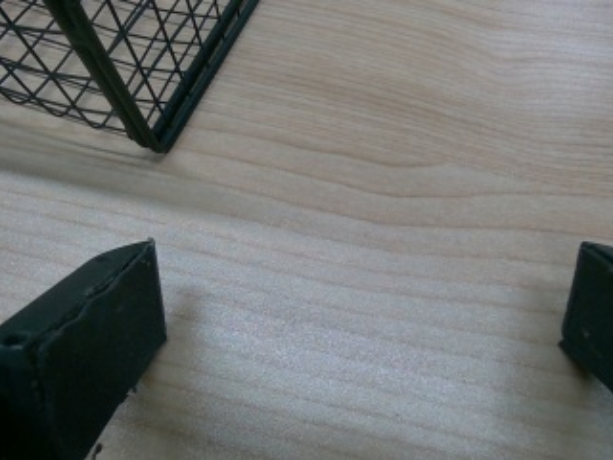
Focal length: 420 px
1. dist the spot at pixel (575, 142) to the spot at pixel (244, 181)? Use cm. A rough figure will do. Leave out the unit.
10
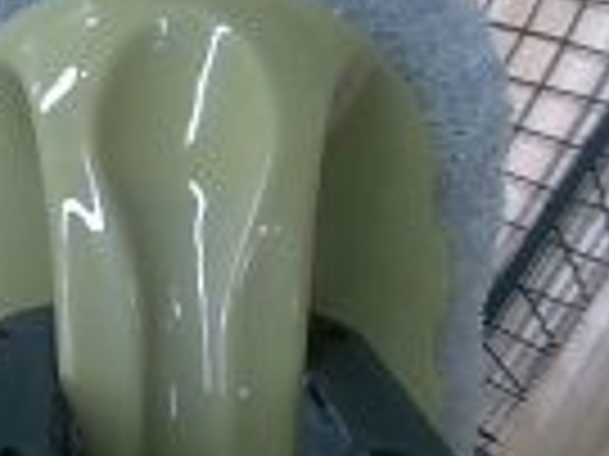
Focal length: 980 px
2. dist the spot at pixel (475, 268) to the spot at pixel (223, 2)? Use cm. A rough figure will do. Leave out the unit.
5
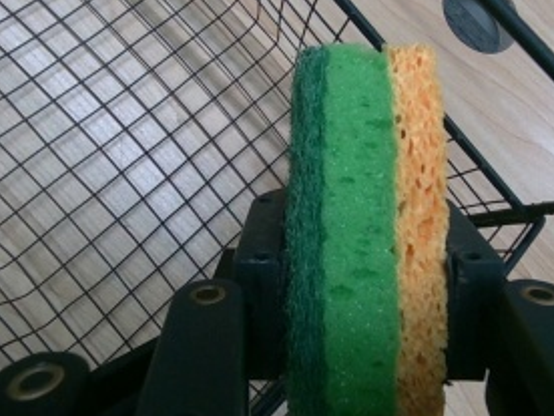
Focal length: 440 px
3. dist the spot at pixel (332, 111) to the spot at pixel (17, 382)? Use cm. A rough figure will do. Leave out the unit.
6
